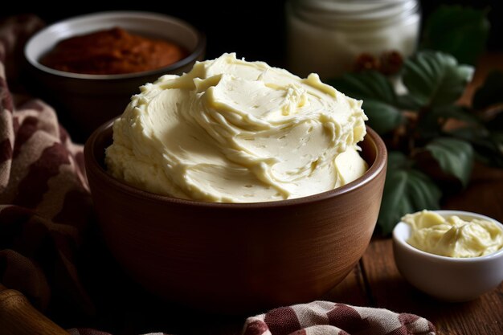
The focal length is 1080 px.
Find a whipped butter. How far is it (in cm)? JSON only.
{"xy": [238, 136], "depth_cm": 56.4}
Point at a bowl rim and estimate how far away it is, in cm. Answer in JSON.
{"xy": [235, 206], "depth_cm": 53.4}
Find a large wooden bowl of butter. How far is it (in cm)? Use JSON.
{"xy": [226, 165], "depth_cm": 55.9}
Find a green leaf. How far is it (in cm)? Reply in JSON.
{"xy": [405, 193], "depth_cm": 69.8}
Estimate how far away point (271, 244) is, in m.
0.55
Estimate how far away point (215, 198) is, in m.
0.54
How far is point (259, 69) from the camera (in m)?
0.62
